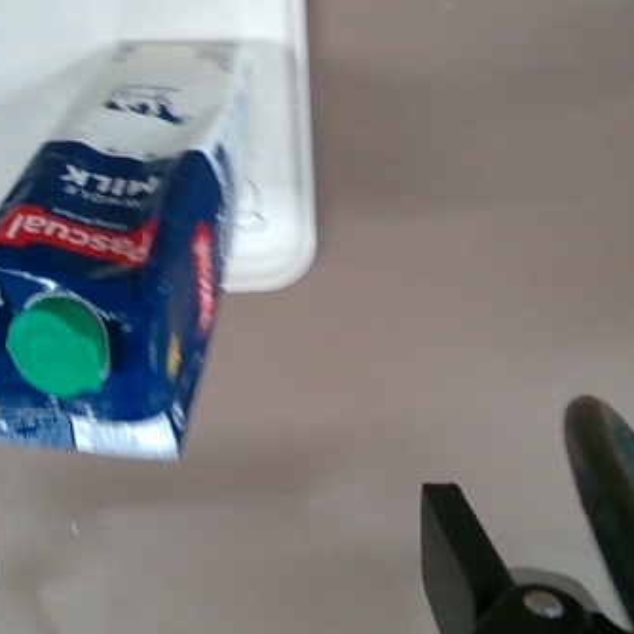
To line the gripper up with the green cap @ (55, 344), it needs to move 51 millimetres left.
To face the green cap @ (55, 344) head-on, the arm should shift in its camera frame up.
The forward offset of the green cap @ (55, 344) from the gripper's fingertips along the approach axis is 70 millimetres.
